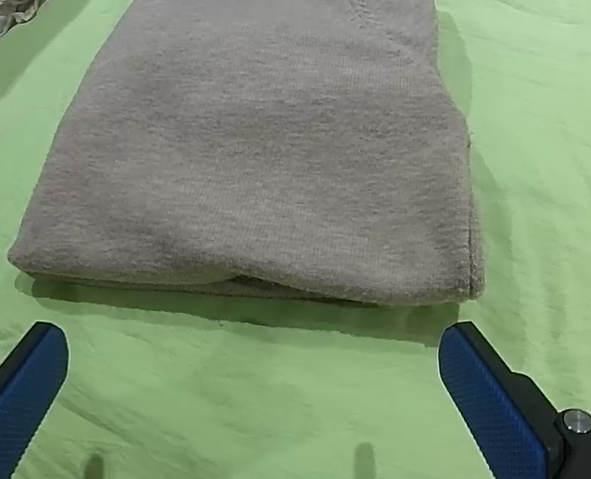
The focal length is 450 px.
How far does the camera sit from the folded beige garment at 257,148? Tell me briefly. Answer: Maybe 21.7cm.
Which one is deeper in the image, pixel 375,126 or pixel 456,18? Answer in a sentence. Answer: The farther one is pixel 456,18.
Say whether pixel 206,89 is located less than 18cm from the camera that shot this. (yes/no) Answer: no
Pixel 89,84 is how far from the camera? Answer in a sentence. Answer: It's about 23.9cm away.
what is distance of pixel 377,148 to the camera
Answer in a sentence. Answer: I'd estimate 21.0cm.
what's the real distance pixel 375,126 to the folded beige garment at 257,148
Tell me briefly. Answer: 5.9cm
